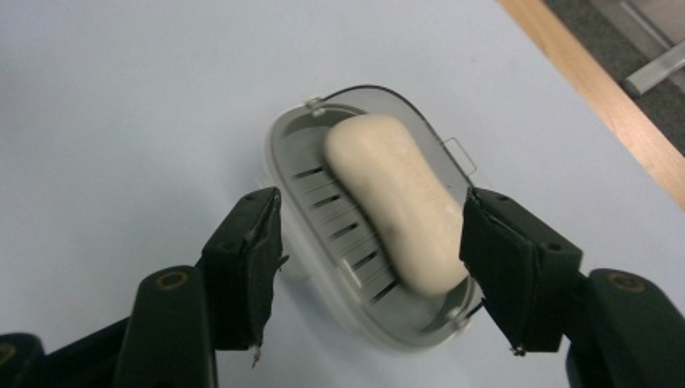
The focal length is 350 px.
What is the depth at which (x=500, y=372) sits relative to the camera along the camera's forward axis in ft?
0.641

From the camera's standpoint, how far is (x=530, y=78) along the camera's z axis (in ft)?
0.847

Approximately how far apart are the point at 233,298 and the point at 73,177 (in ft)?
0.601

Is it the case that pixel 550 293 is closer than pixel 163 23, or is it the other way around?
pixel 550 293

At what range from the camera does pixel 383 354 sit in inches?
7.49

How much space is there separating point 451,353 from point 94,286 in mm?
195

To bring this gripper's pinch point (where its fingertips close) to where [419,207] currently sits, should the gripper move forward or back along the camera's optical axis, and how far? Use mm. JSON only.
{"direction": "forward", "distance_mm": 60}

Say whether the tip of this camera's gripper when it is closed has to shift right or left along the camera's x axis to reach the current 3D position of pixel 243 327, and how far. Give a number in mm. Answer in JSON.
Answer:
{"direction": "left", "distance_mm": 29}

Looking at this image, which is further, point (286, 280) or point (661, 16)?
point (661, 16)

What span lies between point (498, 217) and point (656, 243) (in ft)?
0.752

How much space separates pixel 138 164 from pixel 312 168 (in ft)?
0.344

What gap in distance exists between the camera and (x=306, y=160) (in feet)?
0.607

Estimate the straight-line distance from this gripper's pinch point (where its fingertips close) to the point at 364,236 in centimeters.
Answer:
6.6

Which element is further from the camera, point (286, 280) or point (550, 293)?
point (286, 280)

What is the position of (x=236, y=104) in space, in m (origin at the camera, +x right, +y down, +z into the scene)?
(-0.066, -0.056, 0.221)

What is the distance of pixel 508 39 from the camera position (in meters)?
0.266

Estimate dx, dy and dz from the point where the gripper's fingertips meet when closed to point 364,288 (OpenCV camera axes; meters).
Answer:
(0.002, 0.038, 0.053)

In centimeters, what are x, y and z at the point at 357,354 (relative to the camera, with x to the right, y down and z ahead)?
(0.9, 8.7, 18.9)

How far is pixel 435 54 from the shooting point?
0.253 m

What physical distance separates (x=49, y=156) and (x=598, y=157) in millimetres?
350

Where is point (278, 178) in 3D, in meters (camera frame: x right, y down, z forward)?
(-0.031, -0.007, 0.173)

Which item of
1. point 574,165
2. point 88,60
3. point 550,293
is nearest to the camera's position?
point 550,293

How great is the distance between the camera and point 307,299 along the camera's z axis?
0.194m

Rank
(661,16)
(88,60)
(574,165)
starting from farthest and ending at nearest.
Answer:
(661,16)
(574,165)
(88,60)

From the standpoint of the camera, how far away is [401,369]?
0.189 metres

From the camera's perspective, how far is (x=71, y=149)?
0.657 ft

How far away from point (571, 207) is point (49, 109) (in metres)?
0.331
